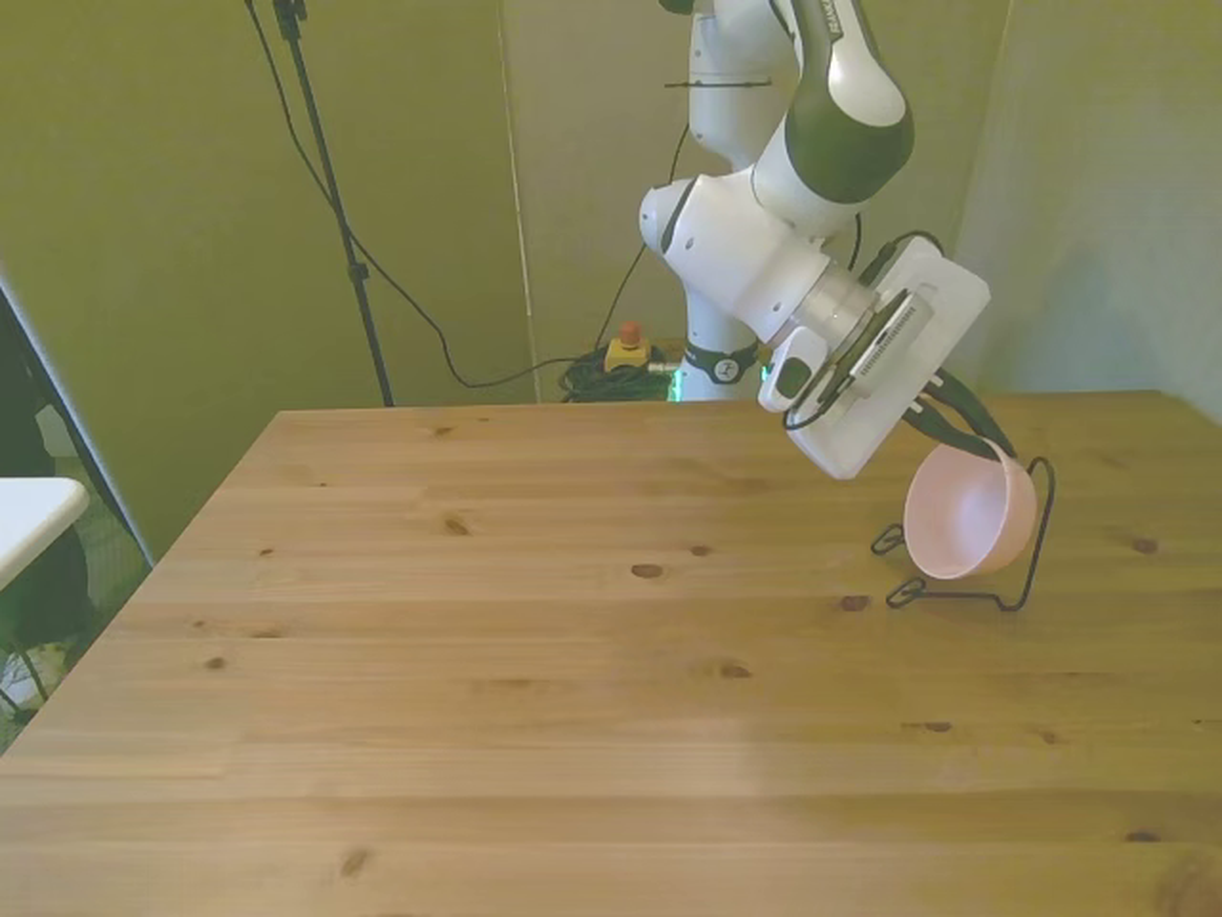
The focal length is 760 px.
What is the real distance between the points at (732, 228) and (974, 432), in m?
0.260
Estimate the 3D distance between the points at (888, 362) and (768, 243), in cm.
13.8
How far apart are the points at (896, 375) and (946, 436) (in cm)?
6.6
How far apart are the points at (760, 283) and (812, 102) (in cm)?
13.3
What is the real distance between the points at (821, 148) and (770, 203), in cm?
7.7
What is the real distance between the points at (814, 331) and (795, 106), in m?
0.167
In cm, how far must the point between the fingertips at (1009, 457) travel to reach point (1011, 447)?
1.4
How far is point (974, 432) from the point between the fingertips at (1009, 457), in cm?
4.1
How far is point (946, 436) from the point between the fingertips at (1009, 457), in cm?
6.0
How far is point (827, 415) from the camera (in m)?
0.625
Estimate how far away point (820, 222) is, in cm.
61.6
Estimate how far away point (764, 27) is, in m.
0.682
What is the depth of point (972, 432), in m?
0.623
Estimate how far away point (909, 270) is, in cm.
61.2
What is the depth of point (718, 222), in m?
0.597
